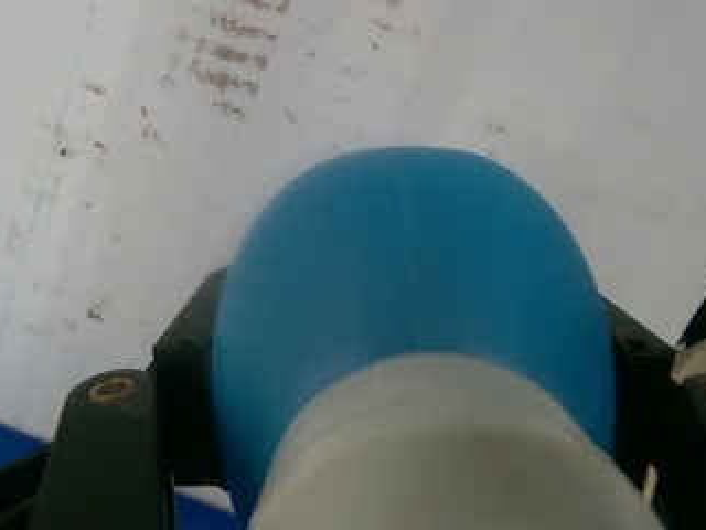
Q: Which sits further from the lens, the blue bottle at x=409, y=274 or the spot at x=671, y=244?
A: That would be the spot at x=671, y=244.
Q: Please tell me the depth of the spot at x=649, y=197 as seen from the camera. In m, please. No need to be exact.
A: Roughly 0.22 m from the viewpoint.
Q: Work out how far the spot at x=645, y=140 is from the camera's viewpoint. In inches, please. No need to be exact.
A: It's about 9 in away.
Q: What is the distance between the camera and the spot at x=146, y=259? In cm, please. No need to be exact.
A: The spot at x=146, y=259 sits about 22 cm away.
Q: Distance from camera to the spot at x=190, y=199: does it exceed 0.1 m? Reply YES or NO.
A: YES
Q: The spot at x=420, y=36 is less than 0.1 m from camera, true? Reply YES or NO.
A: NO
